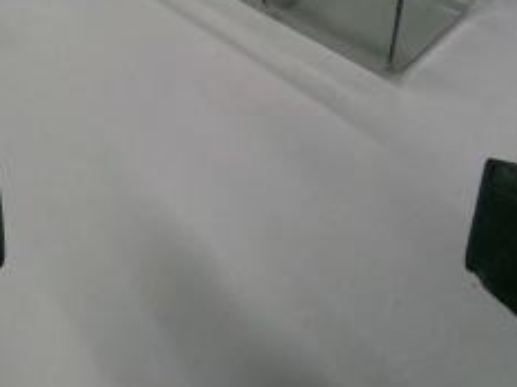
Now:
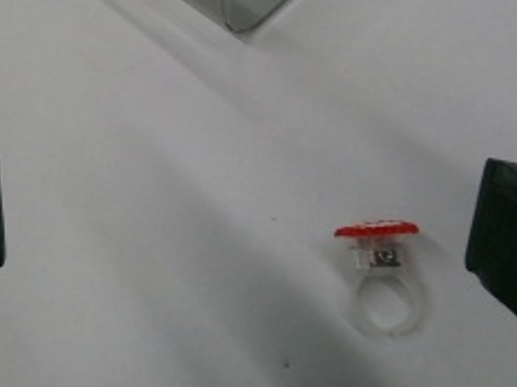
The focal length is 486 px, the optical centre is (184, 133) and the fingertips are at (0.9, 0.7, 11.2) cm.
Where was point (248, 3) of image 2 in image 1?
[409, 37]
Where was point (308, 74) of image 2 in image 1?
[481, 118]
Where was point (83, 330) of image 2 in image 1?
out of view
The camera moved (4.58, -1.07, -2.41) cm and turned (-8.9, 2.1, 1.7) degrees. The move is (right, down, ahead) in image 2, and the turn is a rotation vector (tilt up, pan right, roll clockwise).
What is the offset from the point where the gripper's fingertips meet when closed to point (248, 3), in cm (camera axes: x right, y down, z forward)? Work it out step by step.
In image 1: (409, 37)
Lens distortion: small
With the camera's turn undone = (409, 37) rotated by (8.9, -2.1, -1.7) degrees = (393, -49)
Disparity in x = 393 - 248 = 145 px
Pixels from centre = 393 - 184 = 209 px
Depth = (focal length * move right - pixels from centre * move ahead) / disparity = (486 * 4.58 - 209 * (-2.41)) / 145 = (2225.88 - (-503.69)) / 145 = 2729.57 / 145 = 18.8 cm
Right of the camera = (x - centre x) * depth / focal length = (248 - 184) * 18.8 / 486 = 2.5 cm
Down from the camera = (y - centre y) * depth / focal length = (3 - 133) * 18.8 / 486 = -5.0 cm
Offset = (right, down, depth) - fingertips = (2.5, -5.0, 18.8) - (0.9, 0.7, 11.2) = (1.6, -5.7, 7.6) cm
Would closing now pinch that exact spot? no
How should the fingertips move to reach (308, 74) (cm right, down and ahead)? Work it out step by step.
In image 1: (481, 118)
Lens distortion: small
With the camera's turn undone = (481, 118) rotated by (8.9, -2.1, -1.7) degrees = (460, 34)
Disparity in x = 460 - 308 = 152 px
Pixels from centre = 460 - 184 = 276 px
Depth = (focal length * move right - pixels from centre * move ahead) / disparity = (486 * 4.58 - 276 * (-2.41)) / 152 = (2225.88 - (-665.16)) / 152 = 2891.04 / 152 = 19.0 cm
Right of the camera = (x - centre x) * depth / focal length = (308 - 184) * 19.0 / 486 = 4.8 cm
Down from the camera = (y - centre y) * depth / focal length = (74 - 133) * 19.0 / 486 = -2.3 cm
Offset = (right, down, depth) - fingertips = (4.8, -2.3, 19.0) - (0.9, 0.7, 11.2) = (3.9, -3.0, 7.8) cm
Would closing now pinch that exact spot? no
